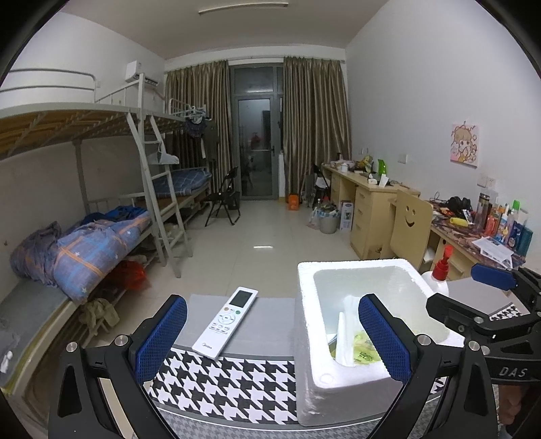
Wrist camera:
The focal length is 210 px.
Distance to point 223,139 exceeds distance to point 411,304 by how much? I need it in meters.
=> 3.05
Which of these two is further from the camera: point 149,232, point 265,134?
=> point 265,134
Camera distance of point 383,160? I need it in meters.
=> 2.22
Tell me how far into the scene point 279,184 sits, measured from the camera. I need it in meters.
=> 3.75
